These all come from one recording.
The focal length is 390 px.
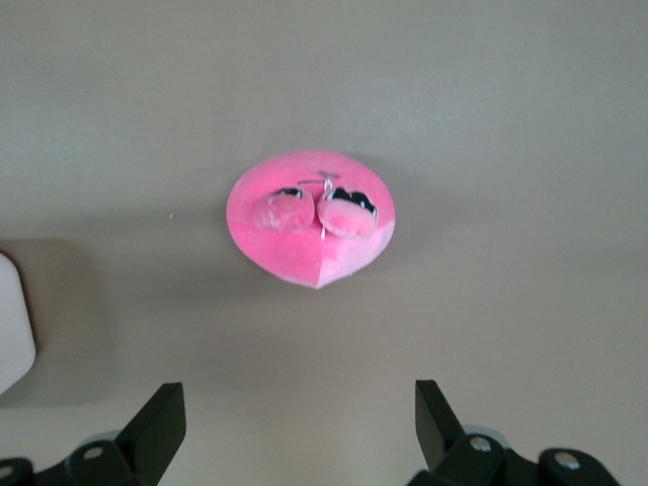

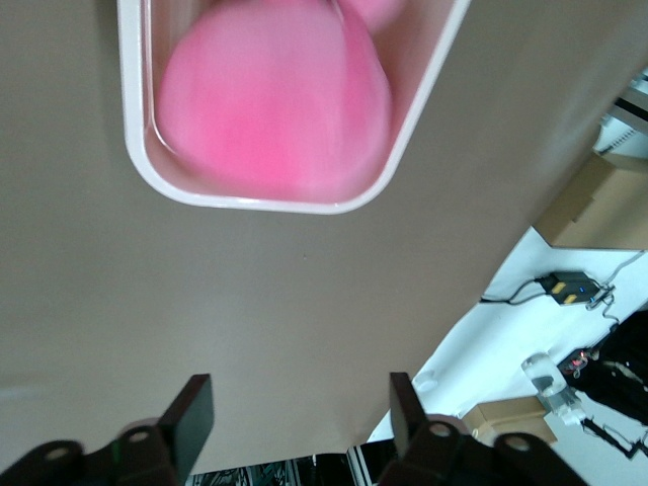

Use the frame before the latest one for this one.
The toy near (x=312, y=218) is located 198 millimeters from the end effector's fingertips.
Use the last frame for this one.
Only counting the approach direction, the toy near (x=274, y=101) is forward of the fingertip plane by 186 millimeters.
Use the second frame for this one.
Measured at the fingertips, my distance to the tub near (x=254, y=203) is 223 millimeters.
